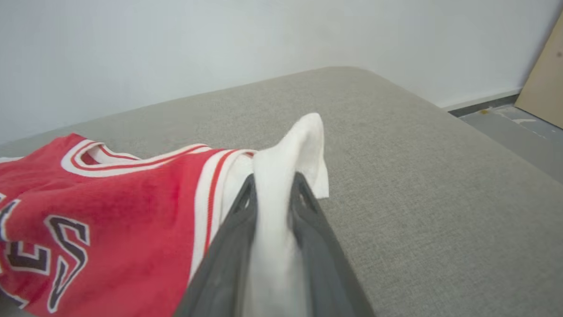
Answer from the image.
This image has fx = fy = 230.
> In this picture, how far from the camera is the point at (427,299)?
~12.6 centimetres
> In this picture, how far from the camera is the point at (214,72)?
~56.4 centimetres
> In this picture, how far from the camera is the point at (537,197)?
~17.2 centimetres
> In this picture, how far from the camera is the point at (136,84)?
~53.2 centimetres
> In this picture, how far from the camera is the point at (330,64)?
~62.5 centimetres
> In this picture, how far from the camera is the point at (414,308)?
~12.3 centimetres
